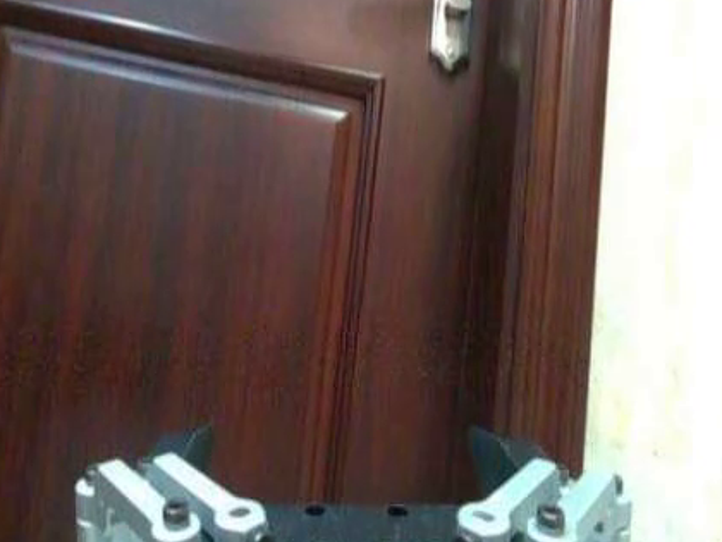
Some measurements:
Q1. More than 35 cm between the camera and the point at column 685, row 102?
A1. yes

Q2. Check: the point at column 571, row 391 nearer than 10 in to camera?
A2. no

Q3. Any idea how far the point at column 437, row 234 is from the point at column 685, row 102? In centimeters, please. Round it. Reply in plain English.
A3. Straight-line distance, the point at column 437, row 234 to the point at column 685, row 102: 26 cm.

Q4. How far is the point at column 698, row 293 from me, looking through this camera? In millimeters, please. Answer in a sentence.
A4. The camera sees the point at column 698, row 293 at a depth of 554 mm.

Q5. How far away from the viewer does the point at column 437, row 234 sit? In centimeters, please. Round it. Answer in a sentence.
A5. From the lens, the point at column 437, row 234 is about 62 cm away.

